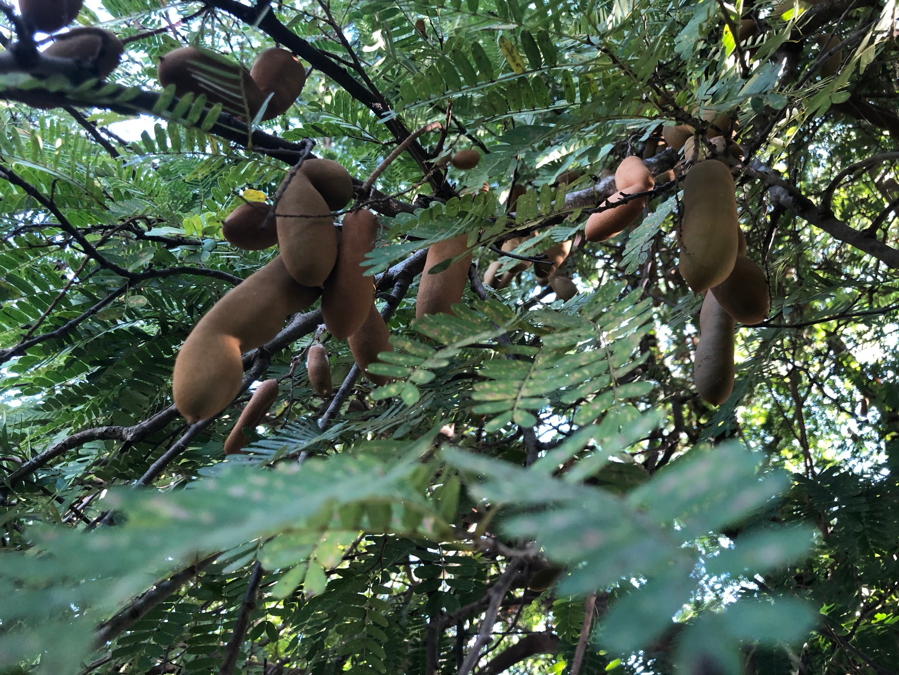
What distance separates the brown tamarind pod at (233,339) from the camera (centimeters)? 37.8cm
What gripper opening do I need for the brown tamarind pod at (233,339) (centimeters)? 2.5cm
